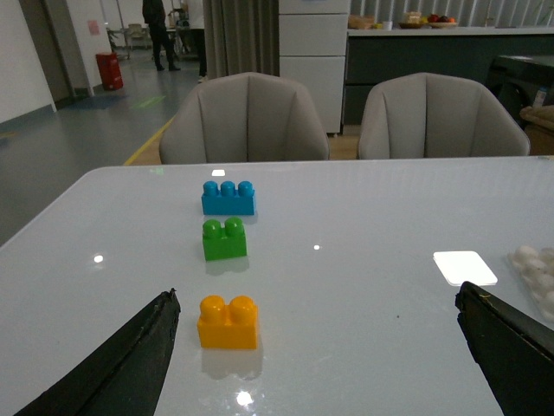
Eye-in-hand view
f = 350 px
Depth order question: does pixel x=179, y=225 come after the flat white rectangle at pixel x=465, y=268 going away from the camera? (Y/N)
Y

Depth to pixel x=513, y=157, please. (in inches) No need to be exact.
35

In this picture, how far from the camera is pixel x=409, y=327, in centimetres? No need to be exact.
41

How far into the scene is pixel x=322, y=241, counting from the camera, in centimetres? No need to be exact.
57

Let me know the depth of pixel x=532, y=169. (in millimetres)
829

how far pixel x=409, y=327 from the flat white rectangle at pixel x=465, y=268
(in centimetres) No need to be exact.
16

